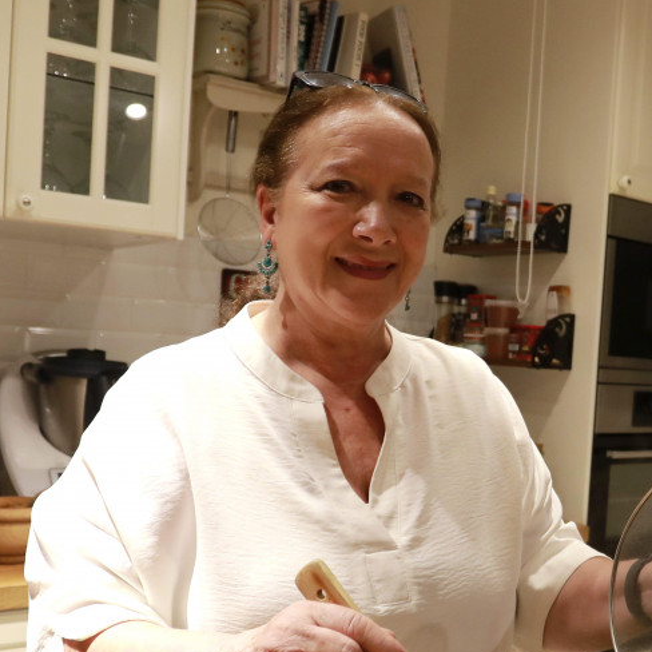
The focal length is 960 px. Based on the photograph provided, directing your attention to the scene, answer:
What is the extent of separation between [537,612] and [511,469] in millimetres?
186

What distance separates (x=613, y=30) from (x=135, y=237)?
56.9 inches

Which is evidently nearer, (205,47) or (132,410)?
(132,410)

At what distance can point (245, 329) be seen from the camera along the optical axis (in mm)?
1173

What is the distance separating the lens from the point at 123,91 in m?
2.26

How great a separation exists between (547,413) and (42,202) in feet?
5.04

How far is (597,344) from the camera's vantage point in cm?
267

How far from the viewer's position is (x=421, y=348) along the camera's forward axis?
129cm

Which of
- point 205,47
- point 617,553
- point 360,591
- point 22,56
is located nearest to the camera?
point 617,553

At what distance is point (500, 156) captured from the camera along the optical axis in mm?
3039

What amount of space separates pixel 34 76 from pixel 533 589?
5.05ft

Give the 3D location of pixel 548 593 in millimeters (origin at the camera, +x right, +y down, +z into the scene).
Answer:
(283, 341, 1173)

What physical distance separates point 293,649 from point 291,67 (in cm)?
214

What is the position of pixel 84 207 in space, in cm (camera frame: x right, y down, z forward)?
(-52, -25, 218)

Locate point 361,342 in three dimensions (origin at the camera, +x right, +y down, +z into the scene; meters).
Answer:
(0.05, 0.02, 1.21)

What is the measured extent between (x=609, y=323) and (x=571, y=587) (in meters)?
1.64

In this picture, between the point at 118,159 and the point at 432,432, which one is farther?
the point at 118,159

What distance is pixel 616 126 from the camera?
8.83ft

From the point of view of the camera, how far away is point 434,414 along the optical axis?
1199 mm

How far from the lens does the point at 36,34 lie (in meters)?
2.12

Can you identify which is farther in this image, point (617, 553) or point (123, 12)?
point (123, 12)

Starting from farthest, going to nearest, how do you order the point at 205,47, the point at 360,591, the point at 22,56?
1. the point at 205,47
2. the point at 22,56
3. the point at 360,591

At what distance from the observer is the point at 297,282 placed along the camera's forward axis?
1.15m
